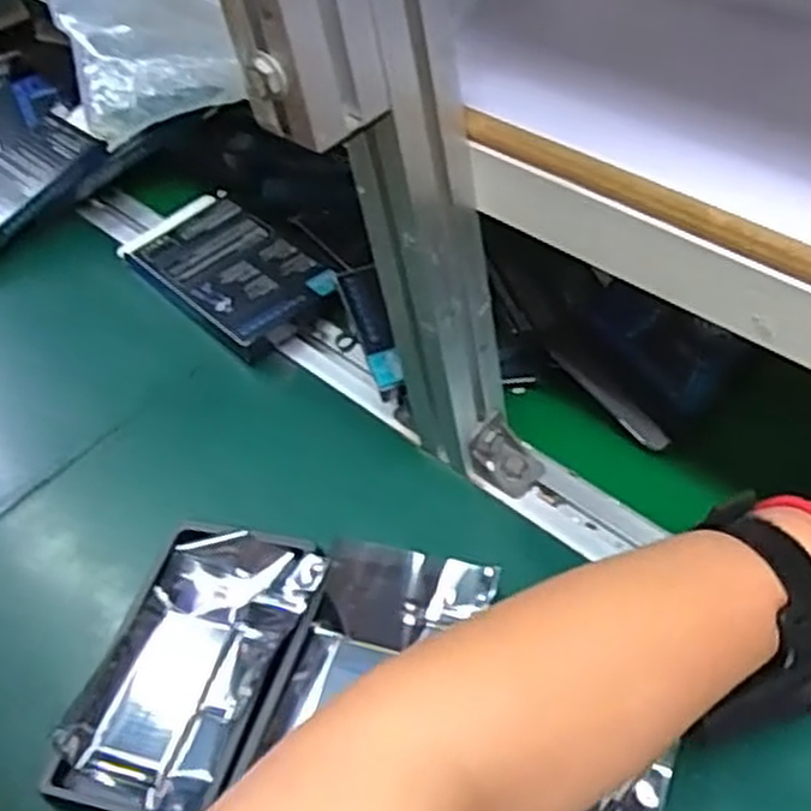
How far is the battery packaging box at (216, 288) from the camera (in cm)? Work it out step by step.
Opposite edges: (168, 216), (299, 326)
True size ≈ 13.0 cm
Size in the image = √((299 - 168)² + (326 - 216)²) = 171 px
Focal length ≈ 920 px
Distance from the camera = focal length · true size / size in the image = 920 · 13.0 / 171 = 69.9 cm
